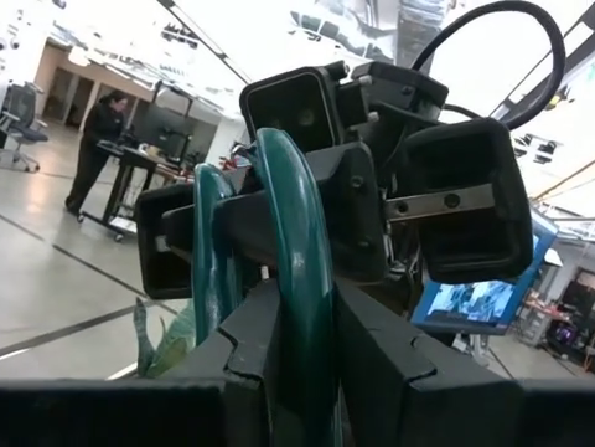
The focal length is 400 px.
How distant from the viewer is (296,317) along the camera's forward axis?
0.091 meters

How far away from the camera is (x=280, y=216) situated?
99 mm

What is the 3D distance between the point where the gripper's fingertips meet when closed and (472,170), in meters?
0.117

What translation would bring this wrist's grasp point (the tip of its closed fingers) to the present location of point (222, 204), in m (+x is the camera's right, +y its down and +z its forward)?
(-0.025, -0.026, 0.010)

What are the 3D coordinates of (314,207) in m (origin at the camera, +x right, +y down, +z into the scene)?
(0.004, -0.004, 0.101)

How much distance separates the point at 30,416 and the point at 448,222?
188mm

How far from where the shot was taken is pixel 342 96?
0.210 meters

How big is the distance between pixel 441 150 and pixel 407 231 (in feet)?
0.138

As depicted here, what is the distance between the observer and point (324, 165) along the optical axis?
160 mm

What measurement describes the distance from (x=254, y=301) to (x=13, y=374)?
1.874m

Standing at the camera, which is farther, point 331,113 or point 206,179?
point 331,113

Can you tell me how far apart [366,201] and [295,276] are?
0.077 metres

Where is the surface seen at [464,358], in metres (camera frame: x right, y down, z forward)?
(0.027, 0.022, 0.067)

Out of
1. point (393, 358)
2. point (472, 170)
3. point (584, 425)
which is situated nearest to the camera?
point (584, 425)

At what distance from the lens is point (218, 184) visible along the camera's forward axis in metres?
0.123

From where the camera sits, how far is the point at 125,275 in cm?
280.7

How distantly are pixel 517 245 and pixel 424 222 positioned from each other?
41mm

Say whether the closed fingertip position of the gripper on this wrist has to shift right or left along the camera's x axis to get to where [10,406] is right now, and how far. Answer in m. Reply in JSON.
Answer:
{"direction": "left", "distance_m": 0.028}

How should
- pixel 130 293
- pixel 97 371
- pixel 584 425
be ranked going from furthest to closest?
pixel 130 293
pixel 97 371
pixel 584 425

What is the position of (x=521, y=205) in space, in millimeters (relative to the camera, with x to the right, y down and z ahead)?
(98, -8, 183)

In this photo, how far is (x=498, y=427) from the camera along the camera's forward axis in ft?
0.133

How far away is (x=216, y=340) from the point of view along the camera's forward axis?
0.069 metres

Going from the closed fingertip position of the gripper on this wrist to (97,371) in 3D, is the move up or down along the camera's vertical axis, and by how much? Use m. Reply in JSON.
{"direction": "down", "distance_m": 0.653}

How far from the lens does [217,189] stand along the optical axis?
0.122 metres

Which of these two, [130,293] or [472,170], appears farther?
[130,293]

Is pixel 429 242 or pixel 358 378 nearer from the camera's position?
pixel 358 378
